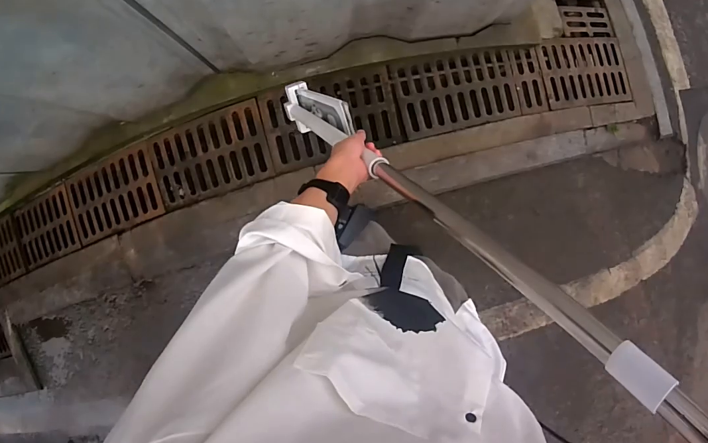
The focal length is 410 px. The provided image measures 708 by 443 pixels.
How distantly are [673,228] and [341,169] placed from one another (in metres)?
1.997

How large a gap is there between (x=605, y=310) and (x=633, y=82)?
1155 mm

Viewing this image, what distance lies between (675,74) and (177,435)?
246.0 centimetres

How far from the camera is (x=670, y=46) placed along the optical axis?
157.6cm

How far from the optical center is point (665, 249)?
1.622 meters

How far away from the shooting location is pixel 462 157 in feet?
5.221

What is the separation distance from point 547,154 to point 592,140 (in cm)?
26.1

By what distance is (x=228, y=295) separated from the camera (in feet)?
1.027

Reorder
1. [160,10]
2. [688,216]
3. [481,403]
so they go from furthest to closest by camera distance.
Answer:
[688,216] → [160,10] → [481,403]

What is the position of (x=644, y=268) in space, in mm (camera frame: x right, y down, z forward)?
(1464, 210, 1662)

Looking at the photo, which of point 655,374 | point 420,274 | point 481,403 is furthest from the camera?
point 420,274

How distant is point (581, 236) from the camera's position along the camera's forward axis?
1632 millimetres

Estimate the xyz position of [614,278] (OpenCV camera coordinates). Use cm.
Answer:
(124.7, 25.4, 164.6)

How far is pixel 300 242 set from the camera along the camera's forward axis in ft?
1.329

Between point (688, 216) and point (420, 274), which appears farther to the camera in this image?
point (688, 216)

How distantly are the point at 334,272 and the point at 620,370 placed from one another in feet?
0.966

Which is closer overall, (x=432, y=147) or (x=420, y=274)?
(x=420, y=274)

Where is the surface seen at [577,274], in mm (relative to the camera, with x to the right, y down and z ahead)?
(1029, 229, 1656)

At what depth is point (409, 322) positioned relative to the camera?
1.444 ft

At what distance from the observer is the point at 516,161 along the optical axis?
5.181 feet

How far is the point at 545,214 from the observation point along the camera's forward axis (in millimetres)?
1633

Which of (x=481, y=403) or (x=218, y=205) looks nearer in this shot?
(x=481, y=403)

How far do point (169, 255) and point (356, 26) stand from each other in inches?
43.33
